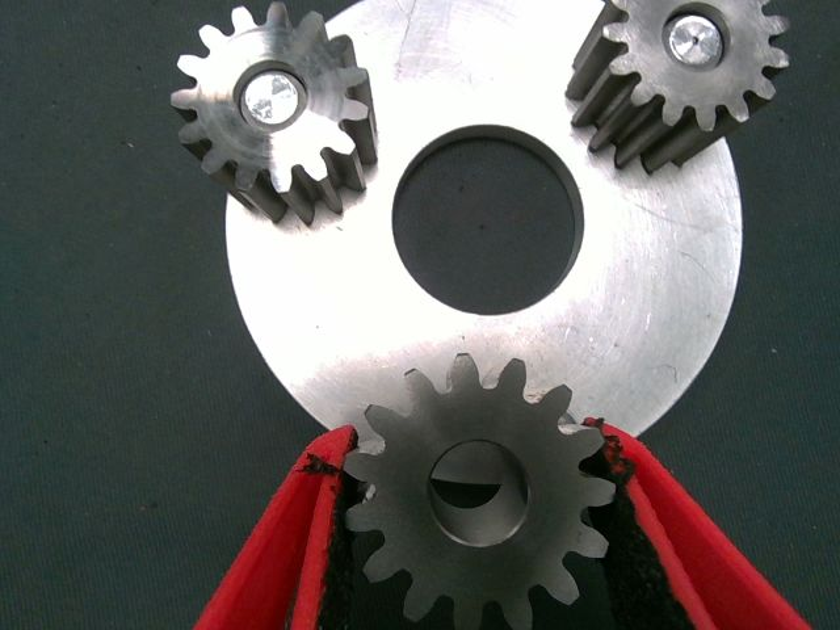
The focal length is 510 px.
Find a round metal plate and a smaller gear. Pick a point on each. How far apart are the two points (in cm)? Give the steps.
Round metal plate: at (339, 318), depth ≈ 12.8 cm
Smaller gear: at (672, 72), depth ≈ 10.6 cm
Gap across the image ≈ 9.1 cm
Depth gap = 12.8 - 10.6 = 2.2 cm
Straight-line distance = √(gap across the image² + depth gap²) = √(9.1² + 2.2²) = 9.4 cm
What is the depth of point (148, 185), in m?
0.135
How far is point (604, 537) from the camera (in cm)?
8.1
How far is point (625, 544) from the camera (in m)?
0.074
